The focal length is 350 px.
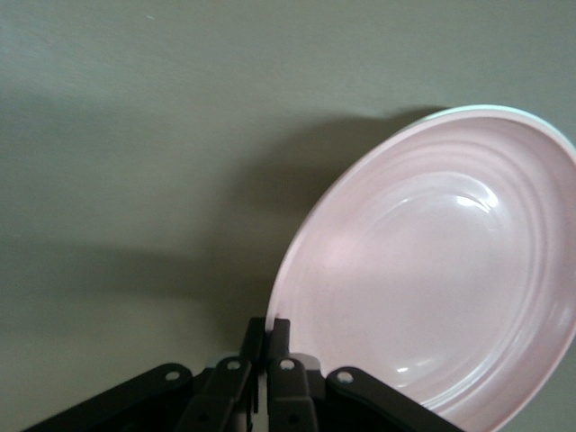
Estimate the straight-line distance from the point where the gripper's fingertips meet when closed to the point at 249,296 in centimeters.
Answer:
6.8

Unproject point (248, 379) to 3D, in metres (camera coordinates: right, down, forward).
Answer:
(-0.014, 0.053, 0.115)

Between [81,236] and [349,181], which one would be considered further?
[81,236]

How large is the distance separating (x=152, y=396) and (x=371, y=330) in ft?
0.49

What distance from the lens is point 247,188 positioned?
0.694 feet

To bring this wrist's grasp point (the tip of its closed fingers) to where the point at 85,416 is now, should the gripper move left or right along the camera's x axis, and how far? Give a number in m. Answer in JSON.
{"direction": "left", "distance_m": 0.044}

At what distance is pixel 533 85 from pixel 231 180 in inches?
8.00

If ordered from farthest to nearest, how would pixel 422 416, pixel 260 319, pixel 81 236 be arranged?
pixel 81 236, pixel 260 319, pixel 422 416

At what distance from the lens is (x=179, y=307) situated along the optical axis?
22.3 cm

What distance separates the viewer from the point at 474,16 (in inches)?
8.15

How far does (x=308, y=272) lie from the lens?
0.20 metres

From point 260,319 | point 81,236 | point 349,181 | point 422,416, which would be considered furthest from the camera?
point 81,236

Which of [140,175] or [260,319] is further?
[140,175]

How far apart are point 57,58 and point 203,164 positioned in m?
0.09

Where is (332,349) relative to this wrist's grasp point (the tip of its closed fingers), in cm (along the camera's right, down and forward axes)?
(3.6, 1.7, 4.9)

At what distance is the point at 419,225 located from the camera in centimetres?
20.6

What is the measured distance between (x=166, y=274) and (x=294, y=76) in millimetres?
142

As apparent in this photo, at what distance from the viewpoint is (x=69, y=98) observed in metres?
0.18

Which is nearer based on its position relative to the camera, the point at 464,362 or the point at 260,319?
the point at 260,319

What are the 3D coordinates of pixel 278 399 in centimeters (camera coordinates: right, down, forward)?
(-0.3, 4.9, 9.4)

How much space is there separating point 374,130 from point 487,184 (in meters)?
0.07

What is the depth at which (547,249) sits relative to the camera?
210 mm

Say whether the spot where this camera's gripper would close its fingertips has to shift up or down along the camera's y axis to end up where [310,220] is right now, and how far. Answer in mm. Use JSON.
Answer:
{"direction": "up", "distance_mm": 62}

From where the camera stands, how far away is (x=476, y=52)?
0.698ft

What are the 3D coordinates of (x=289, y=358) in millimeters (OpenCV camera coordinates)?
(-1, 49, 123)

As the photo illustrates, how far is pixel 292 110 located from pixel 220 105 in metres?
0.04

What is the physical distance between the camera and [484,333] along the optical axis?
8.70 inches
